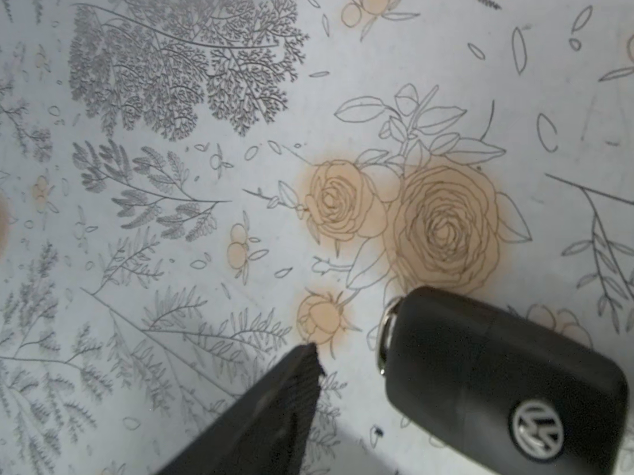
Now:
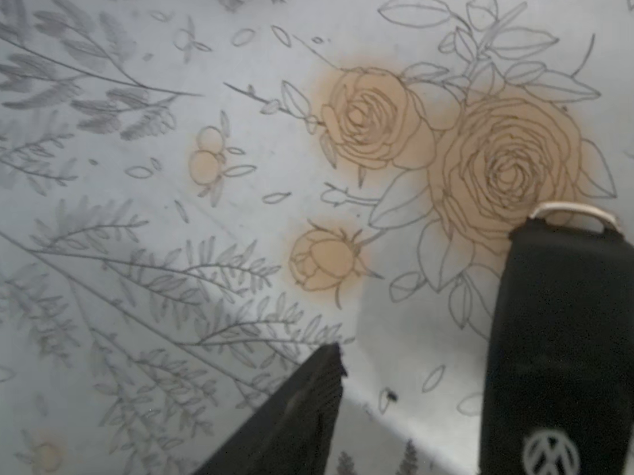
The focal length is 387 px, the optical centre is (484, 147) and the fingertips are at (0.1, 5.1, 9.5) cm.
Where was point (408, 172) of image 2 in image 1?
[369, 240]
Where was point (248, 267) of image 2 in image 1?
[270, 330]
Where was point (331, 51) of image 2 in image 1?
[307, 152]
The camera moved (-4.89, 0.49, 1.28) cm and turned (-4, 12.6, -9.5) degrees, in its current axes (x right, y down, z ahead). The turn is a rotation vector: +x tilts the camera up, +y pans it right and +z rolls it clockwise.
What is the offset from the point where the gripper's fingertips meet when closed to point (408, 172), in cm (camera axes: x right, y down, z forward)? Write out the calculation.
Same point in image 1: (369, 240)
Lens distortion: small
With the camera's turn undone = (369, 240) rotated by (4, -12.6, 9.5) degrees = (257, 190)
Shift in x = 257 - 408 = -151 px
Pixels from centre = 257 - 484 = -227 px
Depth = (focal length × move right - pixels from centre × move ahead) / shift = (387 × (-4.89) - (-227) × 1.28) / (-151) = (-1892.43 - (-290.56)) / (-151) = -1601.87 / (-151) = 10.6 cm
Right of the camera = (x - centre x) × depth / focal length = (408 - 484) × 10.6 / 387 = -2.1 cm
Down from the camera = (y - centre y) × depth / focal length = (172 - 147) × 10.6 / 387 = 0.7 cm
Offset = (right, down, depth) - fingertips = (-2.1, 0.7, 10.6) - (0.1, 5.1, 9.5) = (-2.2, -4.4, 1.1) cm
If I closed now, would that point be between the fingertips? no
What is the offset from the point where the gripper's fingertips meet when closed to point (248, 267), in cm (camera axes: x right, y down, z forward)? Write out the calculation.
Same point in image 1: (270, 330)
Lens distortion: small
With the camera's turn undone = (270, 330) rotated by (4, -12.6, 9.5) degrees = (119, 276)
Shift in x = 119 - 248 = -129 px
Pixels from centre = 119 - 484 = -365 px
Depth = (focal length × move right - pixels from centre × move ahead) / shift = (387 × (-4.89) - (-365) × 1.28) / (-129) = (-1892.43 - (-467.2)) / (-129) = -1425.23 / (-129) = 11.0 cm
Right of the camera ≈ -6.7 cm
Down from the camera ≈ 3.2 cm
Offset = (right, down, depth) - fingertips = (-6.7, 3.2, 11.0) - (0.1, 5.1, 9.5) = (-6.8, -1.9, 1.5) cm
If I closed now, would that point be between the fingertips? no
